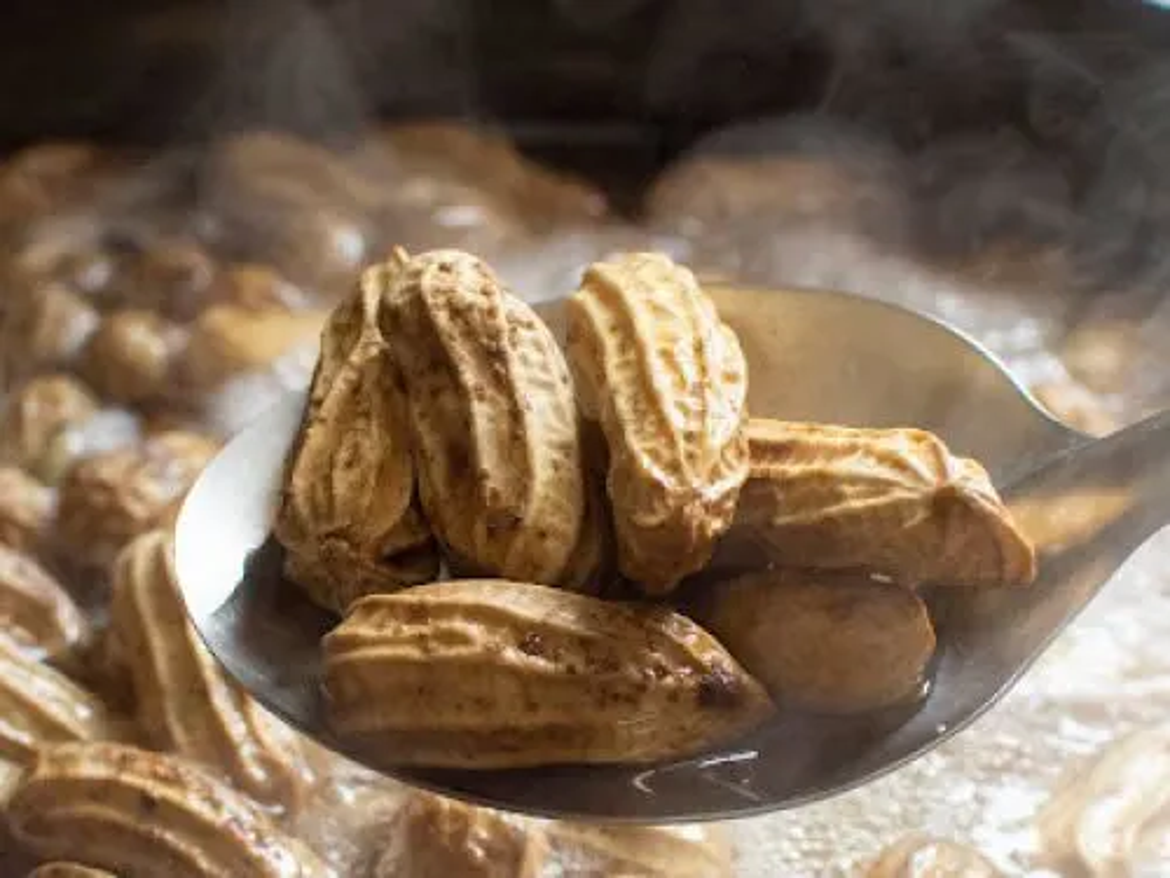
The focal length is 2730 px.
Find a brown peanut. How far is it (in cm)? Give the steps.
Pixel: (530, 680)
Opposite edges: (328, 666), (764, 694)
Size in pixels = sqrt((764 - 328)^2 + (694 - 666)^2) = 437 px
Actual size ≈ 3.7 cm
Depth = focal length * actual size / size in pixels = 2730 * 3.7 / 437 = 23.1 cm
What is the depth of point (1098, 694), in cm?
29.4
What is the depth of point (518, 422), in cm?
23.8
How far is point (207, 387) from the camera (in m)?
0.338
